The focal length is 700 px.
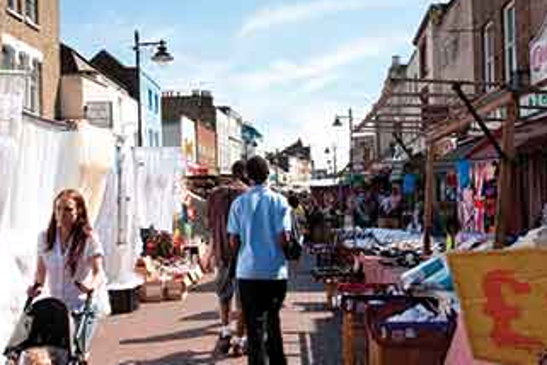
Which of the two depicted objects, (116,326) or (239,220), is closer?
(239,220)

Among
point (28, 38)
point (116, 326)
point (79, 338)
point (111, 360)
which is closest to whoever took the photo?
point (79, 338)

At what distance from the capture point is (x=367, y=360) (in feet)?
20.4

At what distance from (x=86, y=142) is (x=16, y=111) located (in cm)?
430

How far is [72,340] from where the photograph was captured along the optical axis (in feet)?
14.7

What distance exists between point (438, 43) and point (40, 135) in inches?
853

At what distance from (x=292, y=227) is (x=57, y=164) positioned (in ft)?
12.6

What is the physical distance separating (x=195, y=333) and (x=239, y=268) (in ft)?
10.3

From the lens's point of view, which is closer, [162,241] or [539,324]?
[539,324]

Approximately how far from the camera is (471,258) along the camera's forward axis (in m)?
2.52

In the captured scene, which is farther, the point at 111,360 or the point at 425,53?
the point at 425,53

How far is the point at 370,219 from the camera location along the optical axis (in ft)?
71.4

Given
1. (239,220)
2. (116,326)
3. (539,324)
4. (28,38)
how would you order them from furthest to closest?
(28,38) > (116,326) > (239,220) > (539,324)

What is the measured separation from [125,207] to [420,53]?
23.2m

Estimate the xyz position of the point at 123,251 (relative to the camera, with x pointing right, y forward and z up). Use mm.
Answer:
(-2310, 10822, -1067)

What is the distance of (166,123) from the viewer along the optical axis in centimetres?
4666

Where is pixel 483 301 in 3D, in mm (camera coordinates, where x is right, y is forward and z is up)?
(739, 2465, -418)

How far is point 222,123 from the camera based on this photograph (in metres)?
63.8

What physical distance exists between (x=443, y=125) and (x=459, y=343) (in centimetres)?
333

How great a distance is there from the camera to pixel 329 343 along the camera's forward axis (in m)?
7.88

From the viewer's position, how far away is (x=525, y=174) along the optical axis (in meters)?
17.9

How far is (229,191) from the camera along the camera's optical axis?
8271 mm

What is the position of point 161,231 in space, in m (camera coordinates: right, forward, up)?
(-2.27, 14.21, -0.99)
